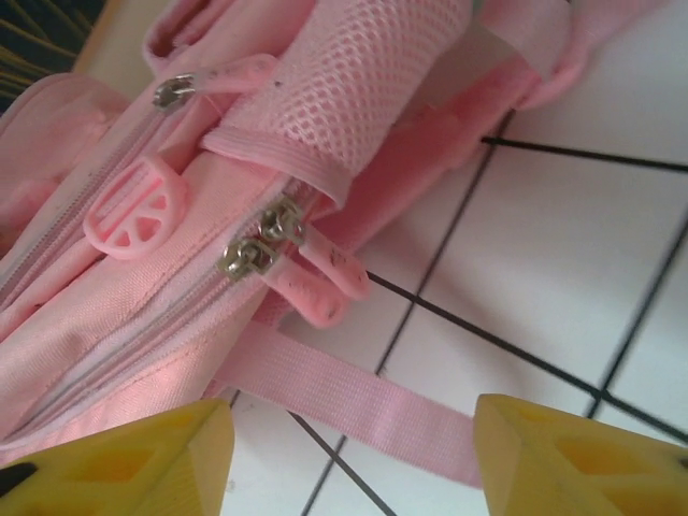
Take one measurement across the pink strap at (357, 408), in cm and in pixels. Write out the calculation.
Actual span: about 2.4 cm
Edge pixels: (347, 434), (371, 374)
Span in pixels = sqrt((371 - 347)^2 + (434 - 374)^2) = 65 px
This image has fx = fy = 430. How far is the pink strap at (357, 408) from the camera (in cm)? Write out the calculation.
Depth = focal length * actual span / span in pixels = 430 * 2.4 / 65 = 15.9 cm
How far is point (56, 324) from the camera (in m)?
0.147
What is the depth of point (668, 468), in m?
0.061
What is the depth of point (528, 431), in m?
0.071
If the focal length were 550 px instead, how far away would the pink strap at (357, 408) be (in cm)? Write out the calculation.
Depth = focal length * actual span / span in pixels = 550 * 2.4 / 65 = 20.3 cm
